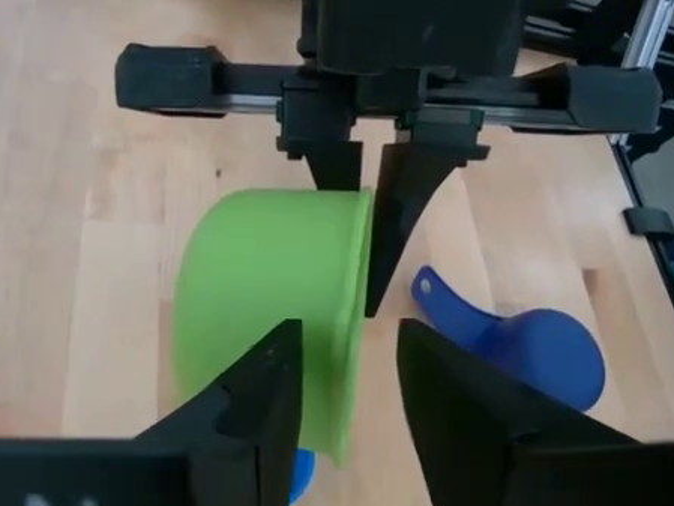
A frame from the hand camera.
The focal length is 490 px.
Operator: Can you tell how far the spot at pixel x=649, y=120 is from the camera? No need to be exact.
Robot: 6 in
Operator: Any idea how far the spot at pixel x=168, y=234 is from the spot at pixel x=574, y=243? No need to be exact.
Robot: 13 in
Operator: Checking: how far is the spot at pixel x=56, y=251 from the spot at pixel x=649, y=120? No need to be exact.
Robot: 11 in
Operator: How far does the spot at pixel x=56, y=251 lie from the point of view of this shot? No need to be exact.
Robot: 10 in
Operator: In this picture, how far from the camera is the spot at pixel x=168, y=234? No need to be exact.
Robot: 12 in
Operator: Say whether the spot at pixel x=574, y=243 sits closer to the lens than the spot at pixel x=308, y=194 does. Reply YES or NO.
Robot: NO
